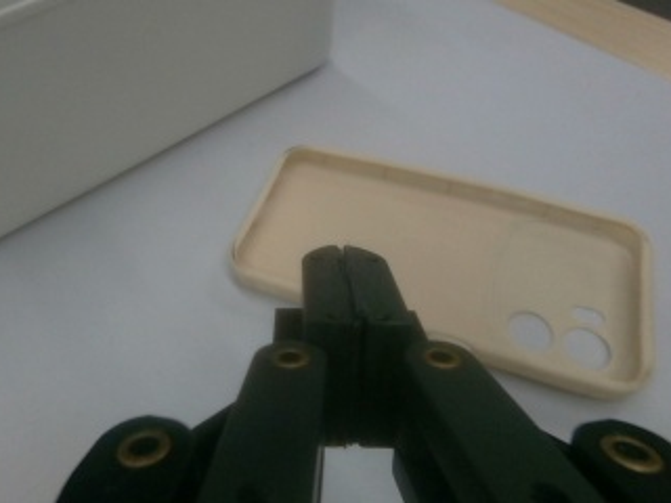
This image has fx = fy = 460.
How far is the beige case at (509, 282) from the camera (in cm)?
18.3
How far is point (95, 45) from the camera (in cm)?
17.8
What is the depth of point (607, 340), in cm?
17.0
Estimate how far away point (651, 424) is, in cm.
15.4
